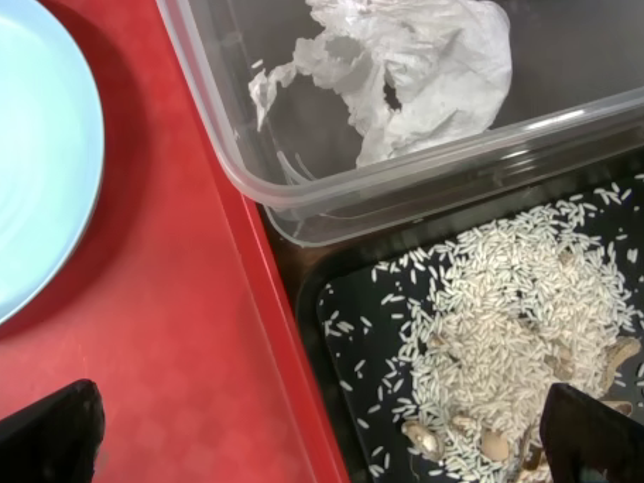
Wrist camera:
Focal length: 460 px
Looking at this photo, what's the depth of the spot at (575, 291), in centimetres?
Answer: 22 centimetres from the camera.
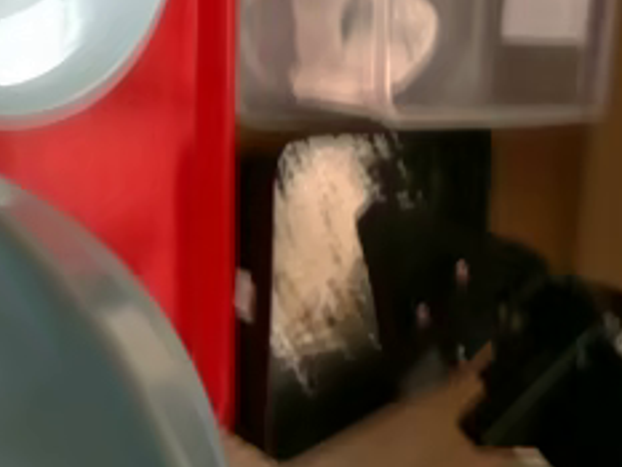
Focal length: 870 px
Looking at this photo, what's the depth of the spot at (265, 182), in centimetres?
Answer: 47 centimetres from the camera.
